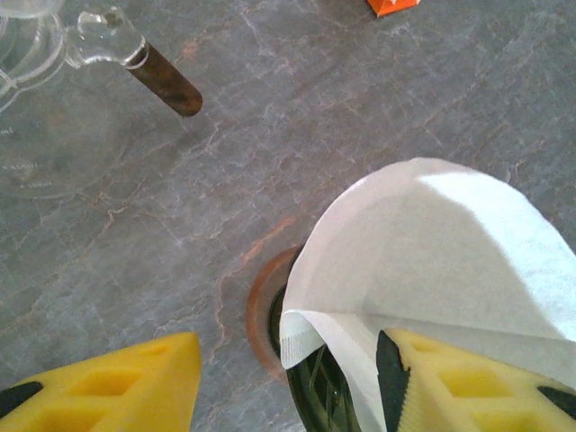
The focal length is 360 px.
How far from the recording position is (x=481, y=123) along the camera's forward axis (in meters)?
0.342

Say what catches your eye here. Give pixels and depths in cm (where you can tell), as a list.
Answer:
- brown handle (166, 81): 21.8 cm
- filter (433, 262)

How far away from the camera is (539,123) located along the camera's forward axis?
35.6 centimetres

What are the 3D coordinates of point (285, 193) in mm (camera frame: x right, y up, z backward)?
(2, 19, -288)

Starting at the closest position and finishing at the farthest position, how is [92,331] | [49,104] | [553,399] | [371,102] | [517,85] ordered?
[553,399]
[92,331]
[49,104]
[371,102]
[517,85]

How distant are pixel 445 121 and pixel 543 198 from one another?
120 mm

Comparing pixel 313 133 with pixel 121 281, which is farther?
pixel 313 133

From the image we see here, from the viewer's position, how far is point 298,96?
0.310 meters

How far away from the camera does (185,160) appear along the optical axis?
0.913 ft

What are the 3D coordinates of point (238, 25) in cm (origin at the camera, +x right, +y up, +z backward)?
(-4.0, 17.1, -31.4)

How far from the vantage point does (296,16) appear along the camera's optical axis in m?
0.328

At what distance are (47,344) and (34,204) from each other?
97 millimetres

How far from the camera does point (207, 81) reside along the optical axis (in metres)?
0.296

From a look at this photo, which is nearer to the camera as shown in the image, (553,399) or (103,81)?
(553,399)

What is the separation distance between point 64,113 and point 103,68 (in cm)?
4.8

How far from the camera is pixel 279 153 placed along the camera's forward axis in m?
0.295

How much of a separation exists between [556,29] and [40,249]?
1.789ft

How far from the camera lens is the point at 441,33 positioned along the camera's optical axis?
0.357 metres
